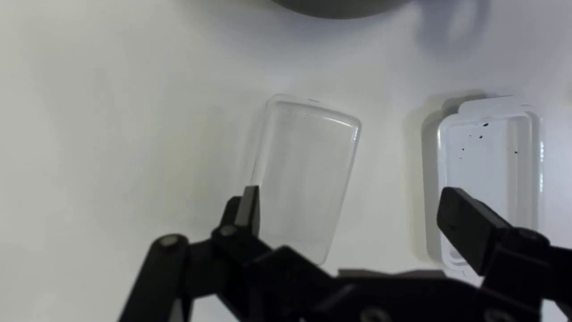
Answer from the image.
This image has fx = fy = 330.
Operator: Say which is nearer to the lens: the spot at pixel x=61, y=74 or the spot at pixel x=190, y=292.
Robot: spot at pixel x=190, y=292
Operator: Distance of the spot at pixel x=394, y=57 from camera < 20 cm? Yes or no?
Robot: no
Operator: How far do you reckon the spot at pixel x=491, y=33 is from the spot at pixel x=61, y=74, in cm? Number only.
Robot: 42.6
Operator: From this vantage point, how far off is the spot at pixel x=199, y=218, in cm? Number only.
Robot: 34.9
Operator: How far from the camera would you say the spot at pixel x=491, y=33 is, in cm? Number only.
Robot: 32.0
Operator: Is distance camera to the spot at pixel x=55, y=190 smaller than 22 cm? Yes or no?
Robot: no
Operator: If I'm looking through this camera, how far away is the spot at pixel x=133, y=84, in cm? Number only.
Robot: 32.7
Operator: Using depth, how far is the spot at pixel x=199, y=218 from the spot at pixel x=133, y=84, in cm? Number only.
Robot: 15.2
